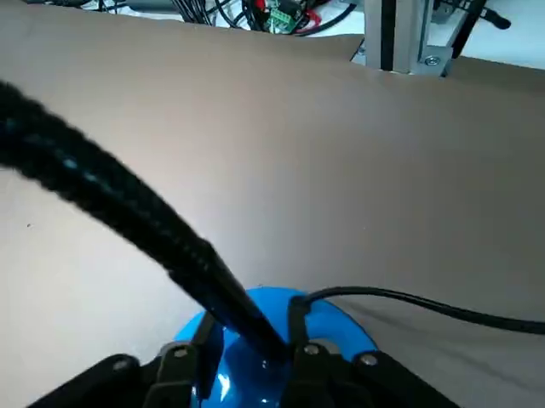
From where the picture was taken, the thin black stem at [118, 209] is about 5.4 centimetres away.
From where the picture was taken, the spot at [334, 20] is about 35.0 centimetres away.
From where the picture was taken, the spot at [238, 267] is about 21.9 centimetres away.
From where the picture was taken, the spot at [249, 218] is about 23.7 centimetres away.
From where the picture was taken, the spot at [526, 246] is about 18.3 centimetres away.
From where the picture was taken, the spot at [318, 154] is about 25.0 centimetres away.
